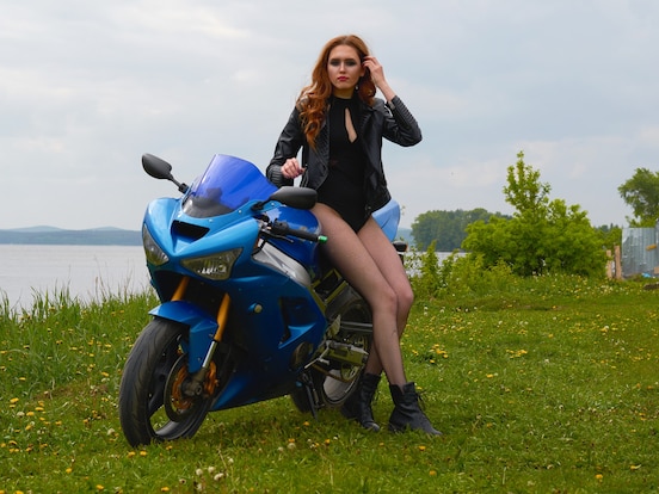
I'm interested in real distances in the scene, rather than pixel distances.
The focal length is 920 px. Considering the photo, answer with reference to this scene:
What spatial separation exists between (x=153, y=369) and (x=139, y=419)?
1.05ft

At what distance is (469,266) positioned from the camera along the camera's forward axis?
1947 cm

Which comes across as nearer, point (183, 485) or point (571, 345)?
point (183, 485)

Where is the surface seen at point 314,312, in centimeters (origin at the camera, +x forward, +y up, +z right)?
(494, -35, -8)

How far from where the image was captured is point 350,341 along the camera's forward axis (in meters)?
5.83

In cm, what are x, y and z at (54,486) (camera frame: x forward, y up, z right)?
(424, -109, -126)

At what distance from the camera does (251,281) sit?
453cm

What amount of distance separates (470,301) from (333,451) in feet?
35.0

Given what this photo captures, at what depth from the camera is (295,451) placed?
4812mm

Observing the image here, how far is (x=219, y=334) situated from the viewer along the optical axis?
457 cm

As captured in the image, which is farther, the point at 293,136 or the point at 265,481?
the point at 293,136

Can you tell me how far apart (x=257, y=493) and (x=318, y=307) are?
128 centimetres

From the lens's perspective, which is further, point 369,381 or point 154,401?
point 369,381

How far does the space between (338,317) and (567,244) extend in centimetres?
1755

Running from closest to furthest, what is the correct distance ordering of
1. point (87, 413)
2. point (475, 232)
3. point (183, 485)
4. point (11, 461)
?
point (183, 485) → point (11, 461) → point (87, 413) → point (475, 232)

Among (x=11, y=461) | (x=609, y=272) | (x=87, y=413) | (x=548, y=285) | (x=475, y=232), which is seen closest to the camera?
(x=11, y=461)

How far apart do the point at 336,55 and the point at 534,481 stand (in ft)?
8.50

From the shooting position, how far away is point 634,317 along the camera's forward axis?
12401mm

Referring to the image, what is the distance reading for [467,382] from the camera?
7537 mm

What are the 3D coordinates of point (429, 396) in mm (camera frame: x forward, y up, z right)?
(6824, -1110, 739)

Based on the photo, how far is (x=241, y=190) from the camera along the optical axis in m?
4.74

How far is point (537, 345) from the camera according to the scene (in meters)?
9.94

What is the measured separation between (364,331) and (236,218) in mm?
1489
